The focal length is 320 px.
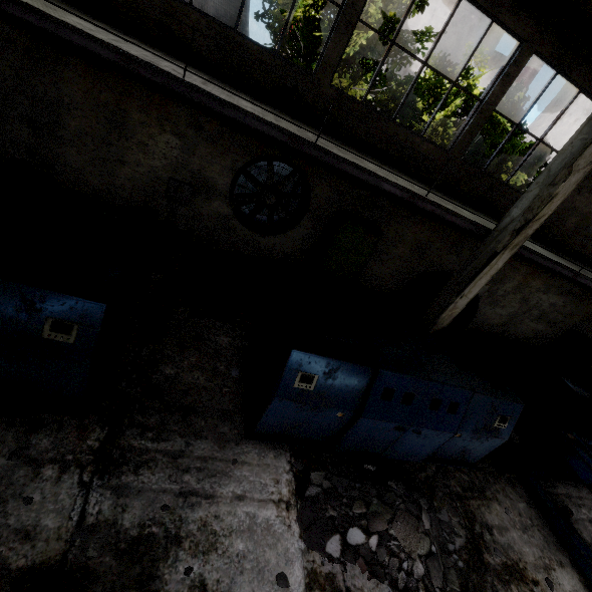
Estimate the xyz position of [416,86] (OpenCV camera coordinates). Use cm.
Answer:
(593, -1027, 1562)

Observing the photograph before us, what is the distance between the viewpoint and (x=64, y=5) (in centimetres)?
559

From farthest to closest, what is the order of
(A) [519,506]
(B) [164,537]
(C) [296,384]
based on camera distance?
(A) [519,506] → (C) [296,384] → (B) [164,537]

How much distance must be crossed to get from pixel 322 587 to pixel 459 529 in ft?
9.72

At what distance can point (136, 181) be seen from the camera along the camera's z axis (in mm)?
8005

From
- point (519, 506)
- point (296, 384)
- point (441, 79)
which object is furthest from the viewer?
point (441, 79)

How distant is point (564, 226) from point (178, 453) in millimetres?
12690

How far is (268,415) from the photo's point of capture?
16.7 ft

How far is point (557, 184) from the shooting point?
6.18 meters

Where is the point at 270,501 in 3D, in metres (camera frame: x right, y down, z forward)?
(-0.37, 2.96, 4.68)

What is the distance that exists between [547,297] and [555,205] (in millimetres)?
7569

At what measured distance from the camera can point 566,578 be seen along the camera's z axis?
589 centimetres

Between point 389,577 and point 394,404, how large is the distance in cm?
230

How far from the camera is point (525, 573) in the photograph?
560 cm

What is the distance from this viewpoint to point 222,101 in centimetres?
509

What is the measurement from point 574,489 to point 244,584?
862 centimetres

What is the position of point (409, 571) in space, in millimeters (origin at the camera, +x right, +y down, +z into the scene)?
(1605, 3889, 4621)

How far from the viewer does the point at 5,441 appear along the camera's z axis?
152 inches

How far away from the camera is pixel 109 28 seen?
5.79 m

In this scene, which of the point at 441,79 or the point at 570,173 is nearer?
the point at 570,173

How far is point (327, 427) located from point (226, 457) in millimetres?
1717

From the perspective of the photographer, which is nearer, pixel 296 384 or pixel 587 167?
pixel 296 384

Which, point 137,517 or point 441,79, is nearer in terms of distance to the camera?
point 137,517
